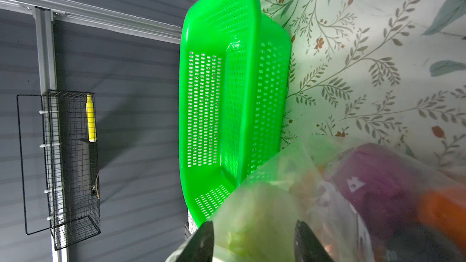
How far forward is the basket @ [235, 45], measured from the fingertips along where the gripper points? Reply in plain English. The basket @ [235, 45]: 36.3 cm.
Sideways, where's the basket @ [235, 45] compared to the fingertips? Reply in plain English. It's 3.6 cm left.
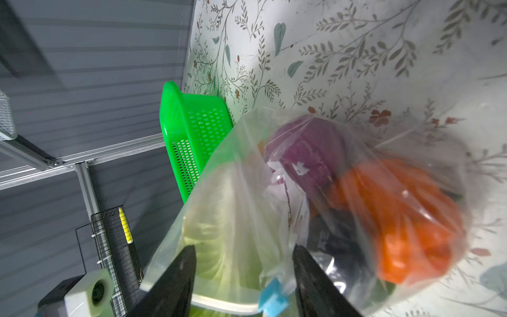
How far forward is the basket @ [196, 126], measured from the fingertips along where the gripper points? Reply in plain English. The basket @ [196, 126]: 20.8 cm.
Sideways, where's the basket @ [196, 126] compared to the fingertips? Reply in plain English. It's 7.2 cm left.
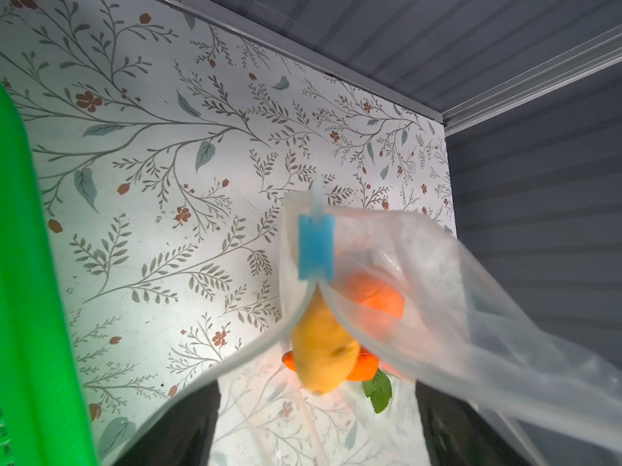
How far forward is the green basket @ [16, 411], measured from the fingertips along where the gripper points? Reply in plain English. The green basket @ [16, 411]: 1.0 cm.
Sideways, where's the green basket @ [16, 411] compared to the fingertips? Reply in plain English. It's 13.2 cm left.
